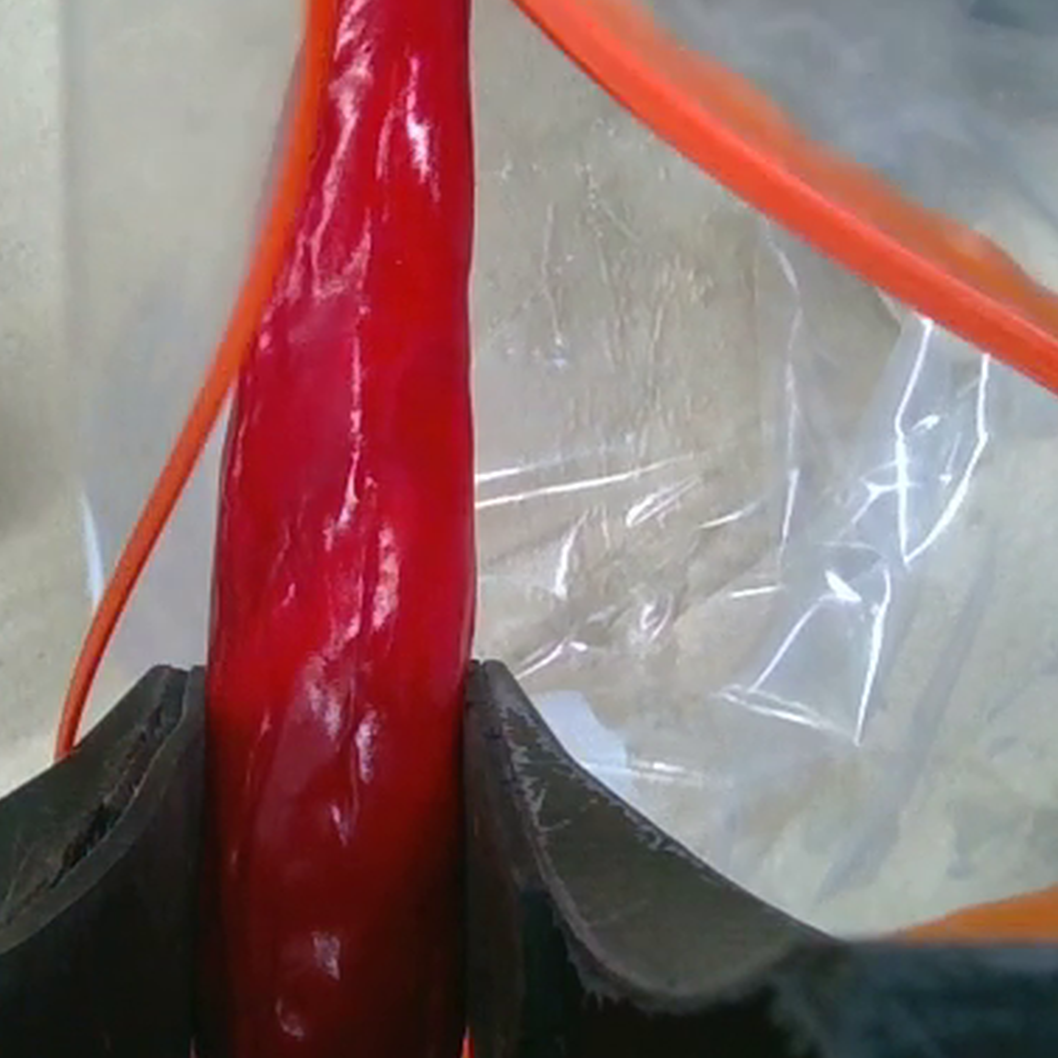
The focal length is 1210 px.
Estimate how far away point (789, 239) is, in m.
0.233
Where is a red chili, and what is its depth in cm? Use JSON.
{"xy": [329, 1022], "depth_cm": 11.2}
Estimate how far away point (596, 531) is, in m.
0.232
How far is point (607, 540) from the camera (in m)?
0.232
